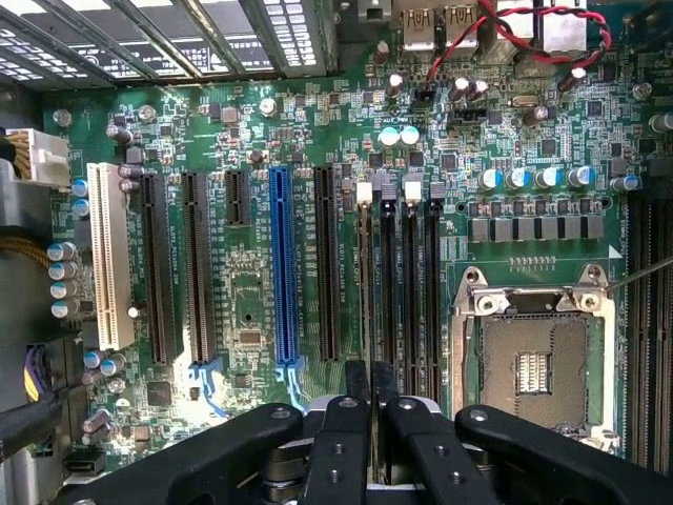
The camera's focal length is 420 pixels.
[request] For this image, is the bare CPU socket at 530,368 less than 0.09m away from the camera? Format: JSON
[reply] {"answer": false}
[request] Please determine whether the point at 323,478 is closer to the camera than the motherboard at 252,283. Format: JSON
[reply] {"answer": true}
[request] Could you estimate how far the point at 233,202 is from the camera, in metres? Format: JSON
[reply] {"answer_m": 0.189}
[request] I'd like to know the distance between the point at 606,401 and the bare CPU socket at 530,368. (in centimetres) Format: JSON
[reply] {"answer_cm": 4.0}
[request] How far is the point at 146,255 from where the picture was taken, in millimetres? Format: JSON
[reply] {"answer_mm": 194}
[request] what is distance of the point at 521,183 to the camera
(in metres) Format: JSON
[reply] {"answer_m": 0.185}
